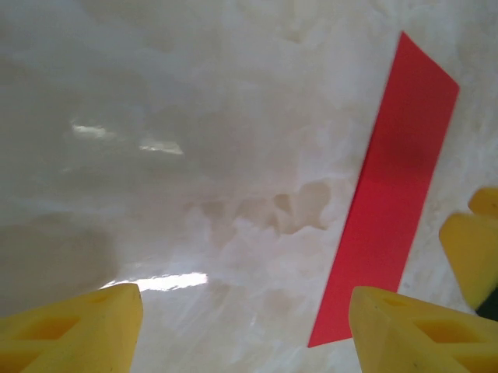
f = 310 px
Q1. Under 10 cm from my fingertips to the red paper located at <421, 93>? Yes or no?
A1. no

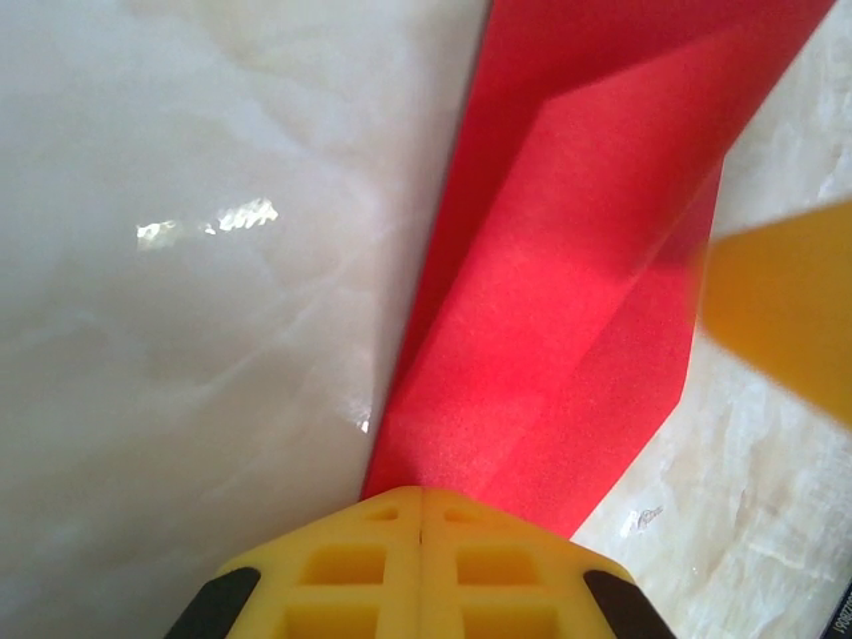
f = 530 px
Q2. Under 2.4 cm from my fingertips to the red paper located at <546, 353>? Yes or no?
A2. no

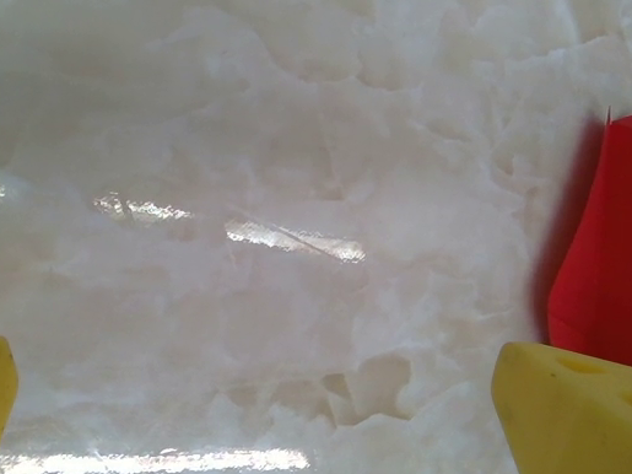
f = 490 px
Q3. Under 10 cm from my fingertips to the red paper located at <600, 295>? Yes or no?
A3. no

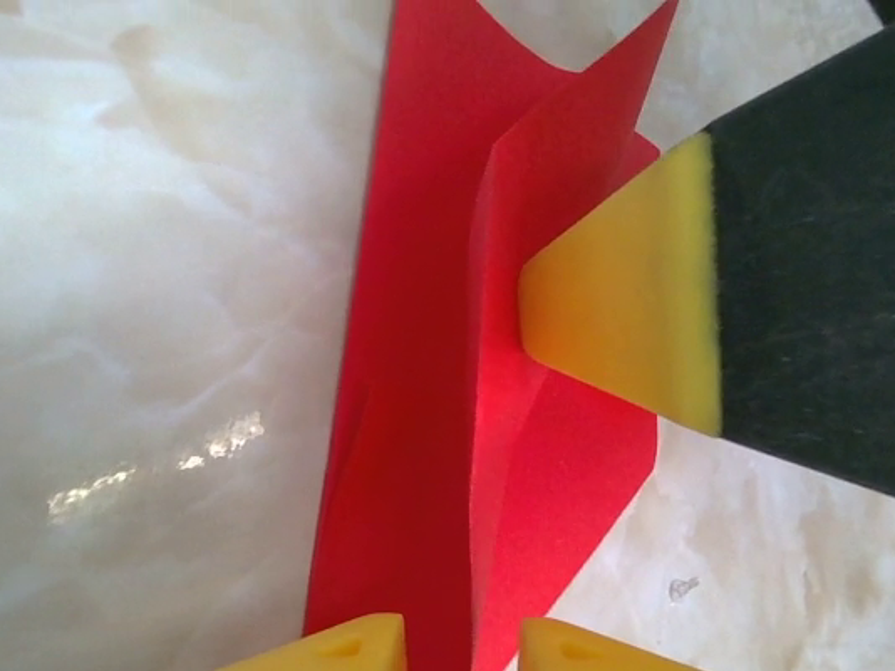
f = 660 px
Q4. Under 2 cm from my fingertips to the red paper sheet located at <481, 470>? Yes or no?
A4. no

